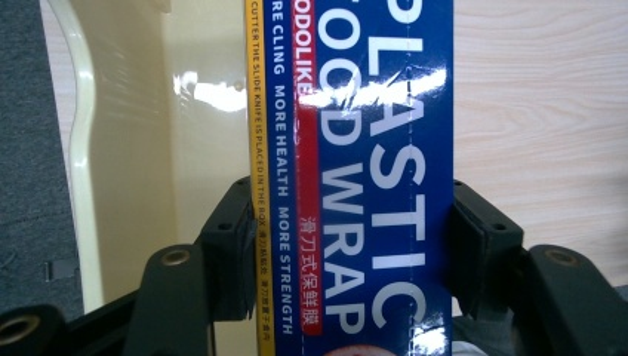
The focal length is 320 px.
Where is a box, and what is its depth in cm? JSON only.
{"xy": [350, 63], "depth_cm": 8.0}
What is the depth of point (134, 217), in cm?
22.9
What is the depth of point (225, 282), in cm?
7.3
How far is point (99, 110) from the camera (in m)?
0.19
